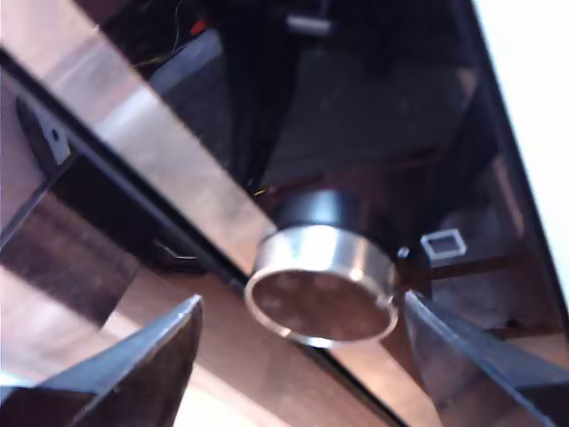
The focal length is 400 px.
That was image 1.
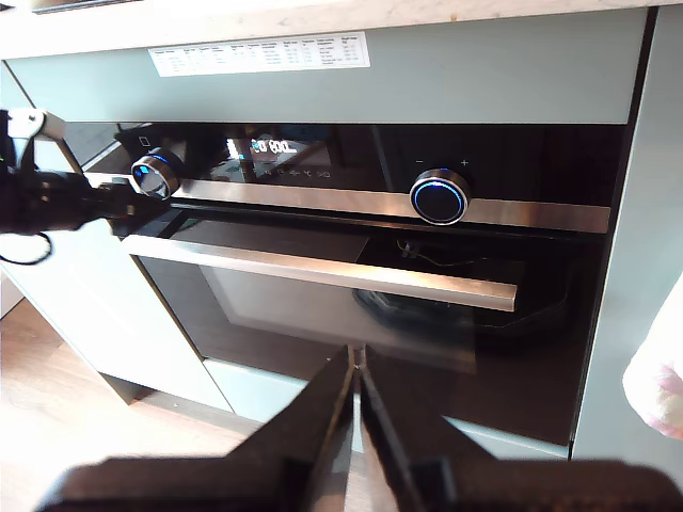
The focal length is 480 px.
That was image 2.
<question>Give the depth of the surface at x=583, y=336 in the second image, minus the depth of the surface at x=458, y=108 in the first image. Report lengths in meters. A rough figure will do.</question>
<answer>0.43 m.</answer>
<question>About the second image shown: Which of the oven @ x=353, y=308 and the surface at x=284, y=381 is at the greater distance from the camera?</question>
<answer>The surface at x=284, y=381.</answer>
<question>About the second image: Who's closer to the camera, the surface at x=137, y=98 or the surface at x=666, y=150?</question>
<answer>The surface at x=666, y=150.</answer>
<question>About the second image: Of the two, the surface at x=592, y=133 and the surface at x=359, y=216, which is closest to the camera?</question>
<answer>The surface at x=592, y=133.</answer>
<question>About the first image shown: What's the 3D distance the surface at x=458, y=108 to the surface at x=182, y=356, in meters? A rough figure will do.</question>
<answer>0.10 m.</answer>
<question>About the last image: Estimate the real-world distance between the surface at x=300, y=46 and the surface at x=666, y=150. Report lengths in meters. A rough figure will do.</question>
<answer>0.28 m.</answer>
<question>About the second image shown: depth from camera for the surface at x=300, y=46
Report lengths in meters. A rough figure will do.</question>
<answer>0.39 m.</answer>
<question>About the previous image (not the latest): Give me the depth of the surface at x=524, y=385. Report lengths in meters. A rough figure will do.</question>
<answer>0.08 m.</answer>
